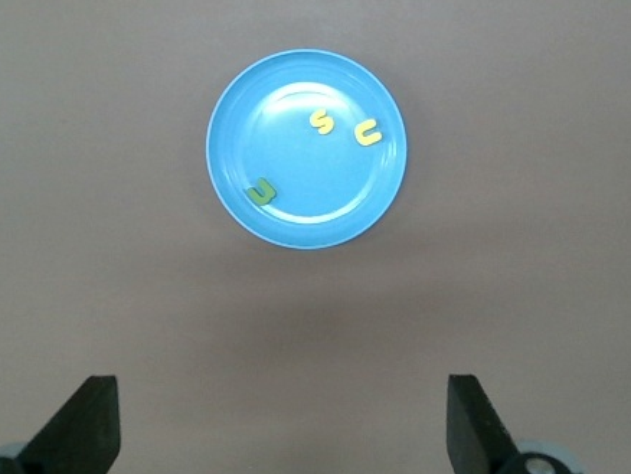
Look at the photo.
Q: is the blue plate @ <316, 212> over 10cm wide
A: yep
